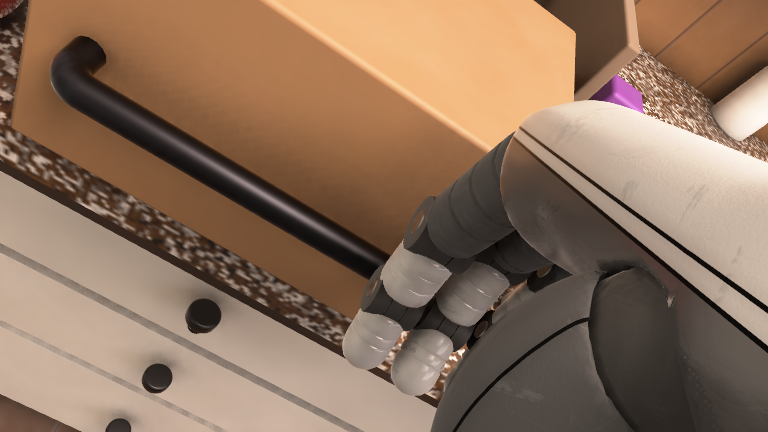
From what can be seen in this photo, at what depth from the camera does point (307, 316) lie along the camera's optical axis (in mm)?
410

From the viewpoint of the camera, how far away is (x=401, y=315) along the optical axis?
23.9 cm

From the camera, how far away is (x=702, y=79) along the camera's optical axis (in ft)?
3.256

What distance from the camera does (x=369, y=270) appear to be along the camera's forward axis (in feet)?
0.933

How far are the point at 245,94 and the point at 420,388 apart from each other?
0.145 m

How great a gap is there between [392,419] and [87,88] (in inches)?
23.98

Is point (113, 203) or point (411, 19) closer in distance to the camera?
point (411, 19)

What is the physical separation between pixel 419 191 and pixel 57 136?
188 millimetres

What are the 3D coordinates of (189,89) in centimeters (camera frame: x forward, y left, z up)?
(27.4, 8.6, 5.6)

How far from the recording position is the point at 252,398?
0.814 metres

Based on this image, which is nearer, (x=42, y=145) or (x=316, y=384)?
(x=42, y=145)

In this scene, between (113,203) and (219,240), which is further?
(113,203)

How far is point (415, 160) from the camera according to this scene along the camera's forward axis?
0.271m

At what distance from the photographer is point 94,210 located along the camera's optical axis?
38.5 centimetres

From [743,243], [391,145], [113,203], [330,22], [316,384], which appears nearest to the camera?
[743,243]

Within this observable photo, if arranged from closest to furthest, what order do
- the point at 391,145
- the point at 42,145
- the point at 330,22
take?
the point at 330,22 → the point at 391,145 → the point at 42,145

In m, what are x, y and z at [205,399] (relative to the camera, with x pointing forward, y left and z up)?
(0.849, 0.246, -0.252)

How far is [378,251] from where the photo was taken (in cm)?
28.7

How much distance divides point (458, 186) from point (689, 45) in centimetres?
91.9

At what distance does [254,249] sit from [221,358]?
484 millimetres

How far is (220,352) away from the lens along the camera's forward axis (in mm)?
749

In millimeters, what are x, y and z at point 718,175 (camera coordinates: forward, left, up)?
(100, -54, 7)

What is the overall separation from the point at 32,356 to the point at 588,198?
960mm
